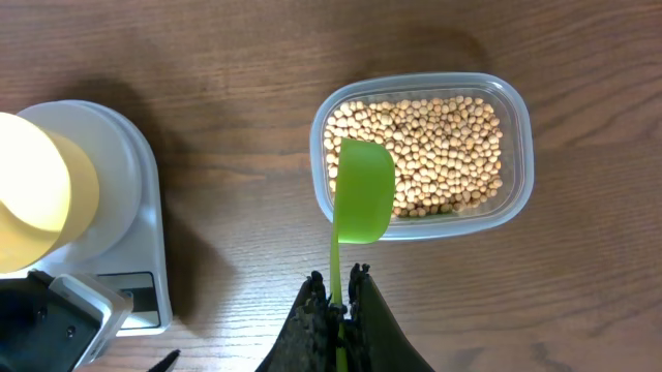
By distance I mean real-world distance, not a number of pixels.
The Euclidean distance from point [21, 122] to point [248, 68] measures 18 centimetres.
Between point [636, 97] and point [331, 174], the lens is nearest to point [331, 174].
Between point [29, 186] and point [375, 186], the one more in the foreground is point [375, 186].
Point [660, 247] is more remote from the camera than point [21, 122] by 7 centimetres.
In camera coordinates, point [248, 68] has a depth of 32 centimetres.
